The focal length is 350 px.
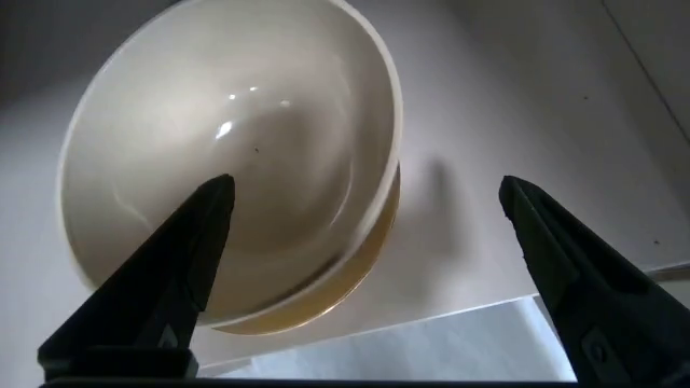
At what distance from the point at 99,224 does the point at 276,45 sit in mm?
110

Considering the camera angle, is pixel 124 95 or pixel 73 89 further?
pixel 73 89

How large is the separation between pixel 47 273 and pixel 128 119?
13.9 cm

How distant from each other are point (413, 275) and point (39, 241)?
0.792ft

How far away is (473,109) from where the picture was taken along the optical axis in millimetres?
181

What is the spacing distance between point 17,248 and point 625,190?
35.1 cm

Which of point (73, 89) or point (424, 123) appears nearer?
point (424, 123)

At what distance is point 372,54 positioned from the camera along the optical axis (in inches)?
5.33

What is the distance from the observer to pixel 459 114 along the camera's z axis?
0.18 metres

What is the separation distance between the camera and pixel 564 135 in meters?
0.17

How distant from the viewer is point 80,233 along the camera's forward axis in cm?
14.2

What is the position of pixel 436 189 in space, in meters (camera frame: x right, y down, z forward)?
(0.045, -0.002, 0.176)

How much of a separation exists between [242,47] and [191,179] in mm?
68

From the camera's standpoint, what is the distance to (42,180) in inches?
9.57

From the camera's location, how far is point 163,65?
0.513 feet

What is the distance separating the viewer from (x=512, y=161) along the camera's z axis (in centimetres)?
16.9

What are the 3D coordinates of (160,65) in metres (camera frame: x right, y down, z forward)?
(-0.082, -0.057, 0.155)

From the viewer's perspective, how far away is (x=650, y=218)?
0.15 meters

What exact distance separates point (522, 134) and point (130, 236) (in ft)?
0.62

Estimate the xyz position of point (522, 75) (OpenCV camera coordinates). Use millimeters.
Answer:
(90, -59, 179)
